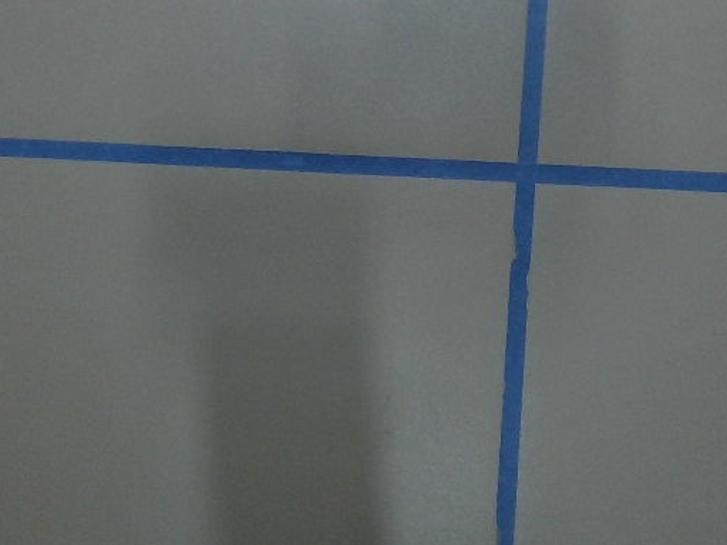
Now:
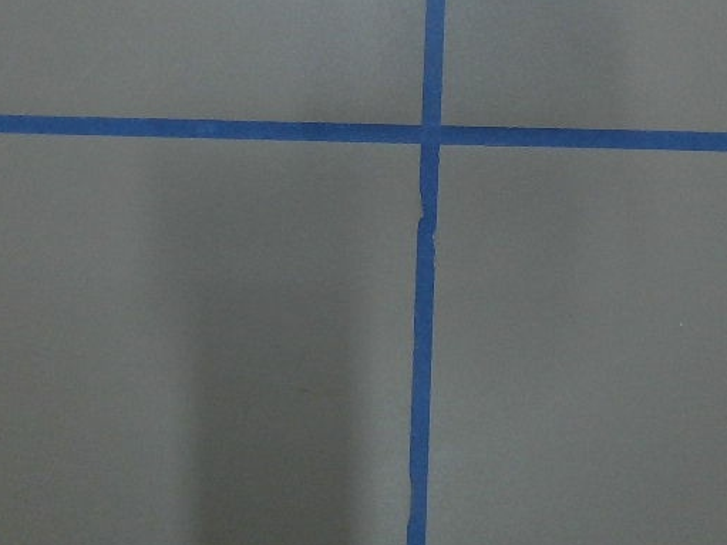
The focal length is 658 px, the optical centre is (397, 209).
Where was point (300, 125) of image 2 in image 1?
[392, 161]
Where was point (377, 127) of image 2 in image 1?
[472, 164]
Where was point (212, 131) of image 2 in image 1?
[301, 164]
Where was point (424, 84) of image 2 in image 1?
[521, 122]
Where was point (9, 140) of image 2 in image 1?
[90, 167]
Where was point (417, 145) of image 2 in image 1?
[512, 183]
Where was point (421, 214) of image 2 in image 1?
[515, 254]
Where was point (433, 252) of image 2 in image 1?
[526, 294]
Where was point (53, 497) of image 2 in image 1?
[131, 531]
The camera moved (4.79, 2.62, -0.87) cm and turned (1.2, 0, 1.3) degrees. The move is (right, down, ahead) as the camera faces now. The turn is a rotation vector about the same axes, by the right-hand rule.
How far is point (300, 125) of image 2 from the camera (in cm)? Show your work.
In image 1: (392, 161)
Lens distortion: small
With the camera's turn undone = (392, 161) rotated by (-1.2, 0, -1.3) degrees = (391, 175)
Shift in x = 391 − 300 = 91 px
Pixels from centre = 391 − 397 = -6 px
Depth = (focal length × move right − pixels from centre × move ahead) / shift = (658 × 4.79 − (-6) × (-0.87)) / 91 = (3151.82 − 5.22) / 91 = 3146.6 / 91 = 34.6 cm
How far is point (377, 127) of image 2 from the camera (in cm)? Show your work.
In image 1: (472, 164)
Lens distortion: small
With the camera's turn undone = (472, 164) rotated by (-1.2, 0, -1.3) degrees = (471, 176)
Shift in x = 471 − 377 = 94 px
Pixels from centre = 471 − 397 = 74 px
Depth = (focal length × move right − pixels from centre × move ahead) / shift = (658 × 4.79 − 74 × (-0.87)) / 94 = (3151.82 − (-64.38)) / 94 = 3216.2 / 94 = 34.2 cm
